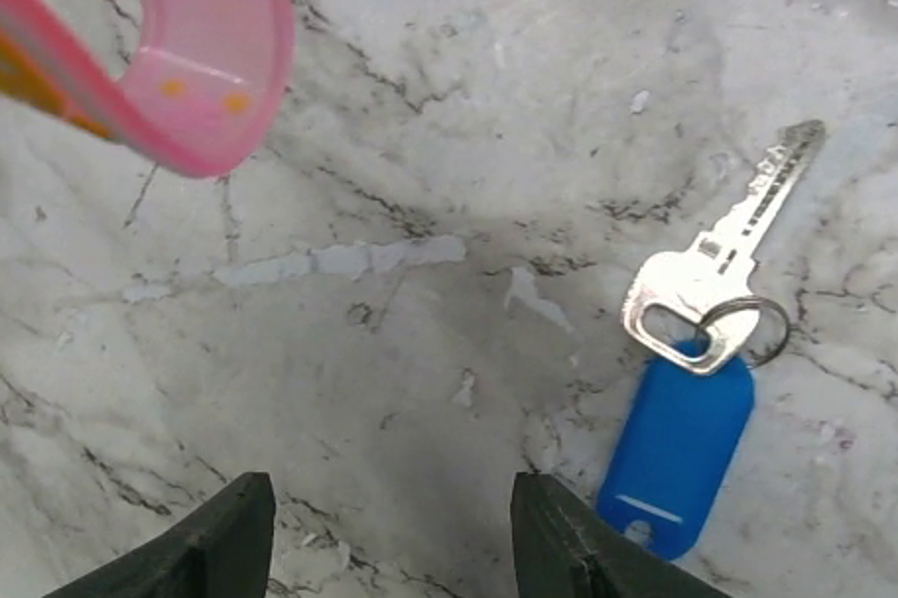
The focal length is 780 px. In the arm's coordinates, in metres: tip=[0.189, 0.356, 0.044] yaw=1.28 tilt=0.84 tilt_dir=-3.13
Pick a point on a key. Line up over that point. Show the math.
Key: at (688, 282)
Going straight down, the gripper lands at: (436, 461)
Gap right in the image ~ 0.054 m
Gap up in the image ~ 0.040 m
Image right, in the arm's axes = (cos(yaw), sin(yaw)) = (cos(1.28), sin(1.28)) = (0.287, 0.958)
Image up, in the arm's axes = (-sin(yaw), cos(yaw)) = (-0.958, 0.287)
Move = gap right * image right + gap up * image up = 0.054 * (0.287, 0.958) + 0.040 * (-0.958, 0.287) = (-0.023, 0.063) m
Goal = tip + move = (0.189, 0.356) + (-0.023, 0.063) = (0.166, 0.419) m
Distance to move = sqrt((-0.023)**2 + 0.063**2) = 0.067 m
Lined up before the move (within 0.02 m)? 0.067 >= 0.02, so no
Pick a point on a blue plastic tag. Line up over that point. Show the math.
Blue plastic tag: at (688, 419)
Going straight down, the gripper lands at: (436, 461)
Gap right in the image ~ 0.055 m
Gap up in the image ~ 0.012 m
Image right, in the arm's axes = (cos(yaw), sin(yaw)) = (cos(1.28), sin(1.28)) = (0.287, 0.958)
Image up, in the arm's axes = (-sin(yaw), cos(yaw)) = (-0.958, 0.287)
Move = gap right * image right + gap up * image up = 0.055 * (0.287, 0.958) + 0.012 * (-0.958, 0.287) = (0.004, 0.056) m
Goal = tip + move = (0.189, 0.356) + (0.004, 0.056) = (0.193, 0.412) m
Distance to move = sqrt(0.004**2 + 0.056**2) = 0.056 m
Lined up before the move (within 0.02 m)? 0.056 >= 0.02, so no
